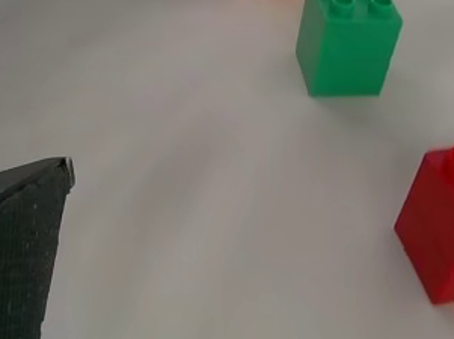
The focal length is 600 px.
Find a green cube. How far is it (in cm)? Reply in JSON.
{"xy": [352, 21], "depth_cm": 22.6}
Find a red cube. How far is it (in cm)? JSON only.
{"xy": [445, 222], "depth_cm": 17.1}
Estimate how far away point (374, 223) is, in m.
0.201
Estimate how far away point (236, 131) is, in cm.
22.8
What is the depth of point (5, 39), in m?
0.258
